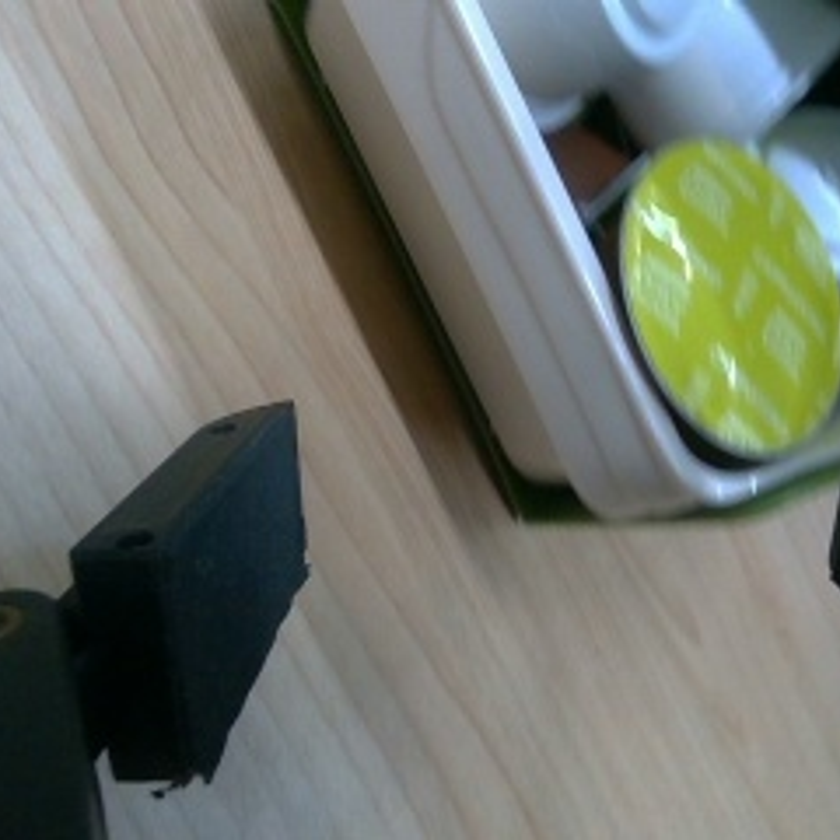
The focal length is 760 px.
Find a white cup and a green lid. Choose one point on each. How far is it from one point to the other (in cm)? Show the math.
White cup: pixel (757, 50), depth ≈ 13.8 cm
Green lid: pixel (726, 271), depth ≈ 12.2 cm
Offset in the image plane ≈ 4.5 cm
Depth offset = 13.8 - 12.2 = 1.6 cm
Straight-line distance = sqrt(offset in the image plane^2 + depth offset^2) = sqrt(4.5^2 + 1.6^2) = 4.8 cm
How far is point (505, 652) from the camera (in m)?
0.17
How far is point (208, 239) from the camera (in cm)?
14.1
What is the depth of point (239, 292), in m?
0.14
